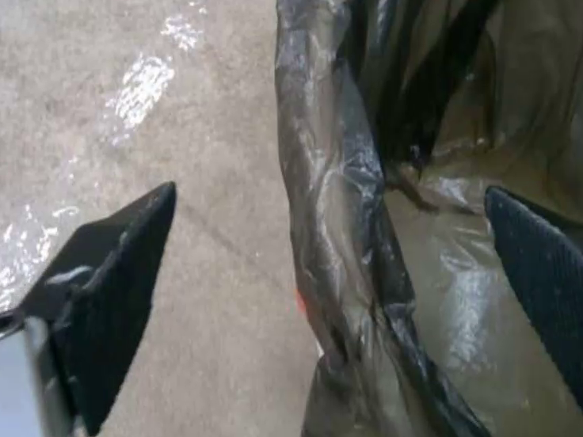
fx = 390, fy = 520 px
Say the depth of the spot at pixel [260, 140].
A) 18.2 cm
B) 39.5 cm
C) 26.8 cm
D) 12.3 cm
B)
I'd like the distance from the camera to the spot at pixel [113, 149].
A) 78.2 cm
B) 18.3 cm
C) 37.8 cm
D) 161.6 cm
C)
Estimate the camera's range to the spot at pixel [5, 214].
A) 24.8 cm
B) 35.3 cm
B)
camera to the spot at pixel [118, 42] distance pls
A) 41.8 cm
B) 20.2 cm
A)
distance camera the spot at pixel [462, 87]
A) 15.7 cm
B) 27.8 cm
B)
